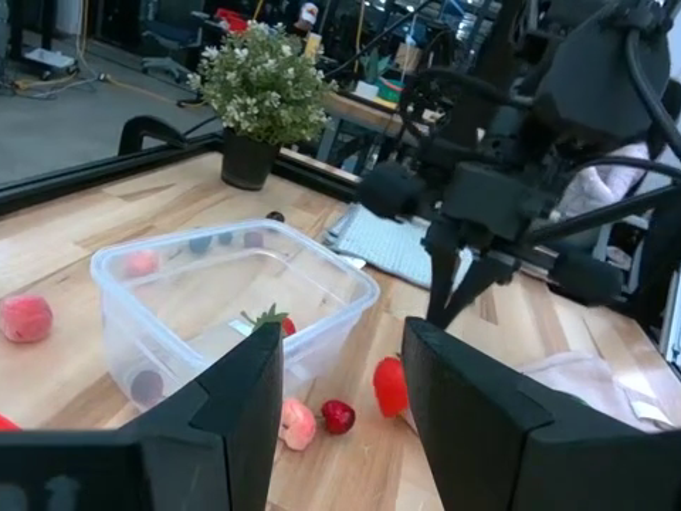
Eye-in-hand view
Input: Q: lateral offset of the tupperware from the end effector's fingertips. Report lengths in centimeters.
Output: Left: 6.9 cm.
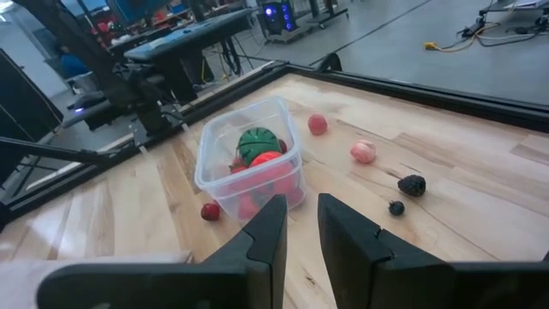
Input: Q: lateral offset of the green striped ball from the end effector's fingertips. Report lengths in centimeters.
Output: Left: 3.6 cm.
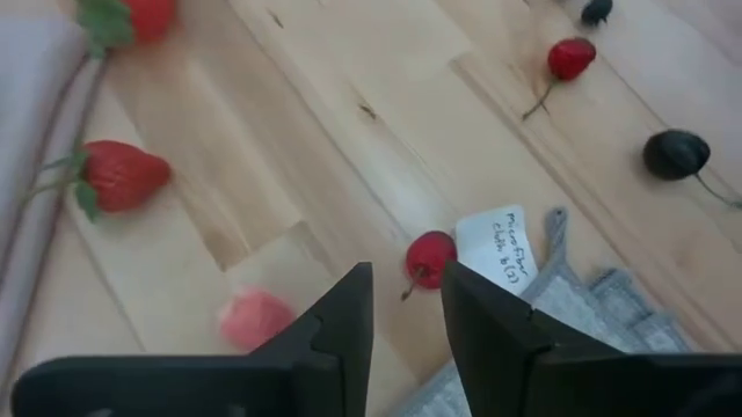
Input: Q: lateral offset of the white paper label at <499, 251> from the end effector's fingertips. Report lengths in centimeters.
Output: Right: 4.8 cm.
